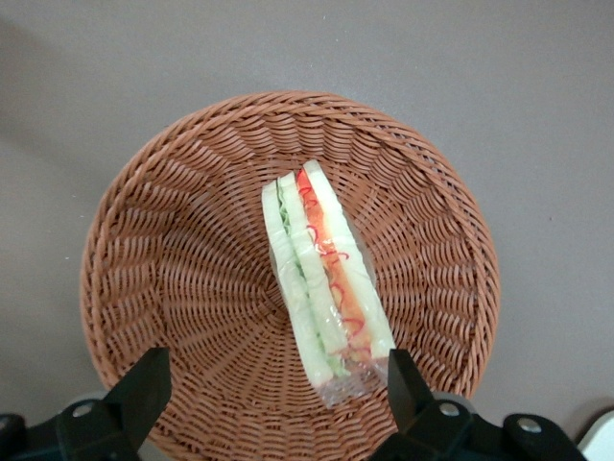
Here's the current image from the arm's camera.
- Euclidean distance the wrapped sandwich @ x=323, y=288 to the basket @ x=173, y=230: 6 inches
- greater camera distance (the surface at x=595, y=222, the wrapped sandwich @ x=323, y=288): the surface at x=595, y=222
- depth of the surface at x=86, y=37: 11 inches
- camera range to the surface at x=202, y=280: 12 inches
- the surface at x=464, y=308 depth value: 10 inches
